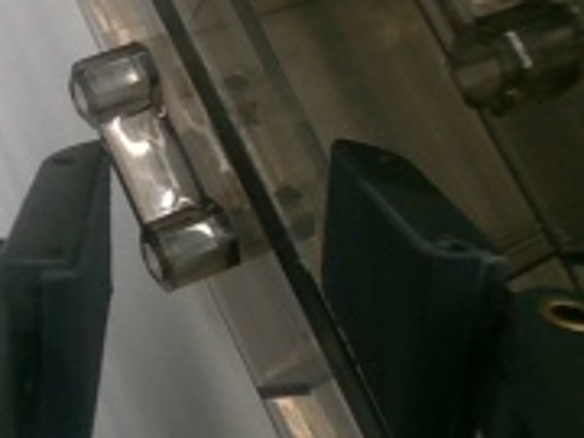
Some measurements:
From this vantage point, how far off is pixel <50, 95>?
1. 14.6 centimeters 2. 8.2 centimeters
1. 14.6 centimeters
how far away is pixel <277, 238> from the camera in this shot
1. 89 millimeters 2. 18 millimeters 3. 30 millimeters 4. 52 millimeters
1. 89 millimeters
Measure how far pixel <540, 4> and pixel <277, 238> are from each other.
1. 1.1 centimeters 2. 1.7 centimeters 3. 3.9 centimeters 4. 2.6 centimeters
3. 3.9 centimeters
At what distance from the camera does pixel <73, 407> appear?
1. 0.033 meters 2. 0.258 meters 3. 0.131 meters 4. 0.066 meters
4. 0.066 meters
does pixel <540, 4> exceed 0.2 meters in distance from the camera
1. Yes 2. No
2. No
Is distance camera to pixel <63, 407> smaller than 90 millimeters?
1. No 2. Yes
2. Yes
